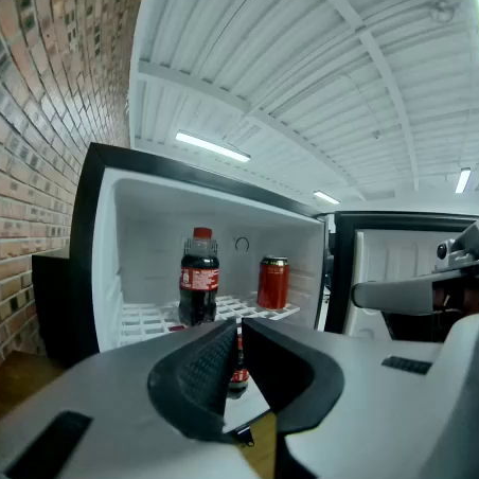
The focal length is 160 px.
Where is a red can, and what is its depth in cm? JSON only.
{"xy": [272, 283], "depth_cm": 31.5}
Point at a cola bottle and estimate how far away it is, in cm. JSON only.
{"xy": [198, 276], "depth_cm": 22.2}
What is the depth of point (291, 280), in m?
0.36
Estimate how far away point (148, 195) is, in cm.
16.0
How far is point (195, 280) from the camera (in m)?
0.22
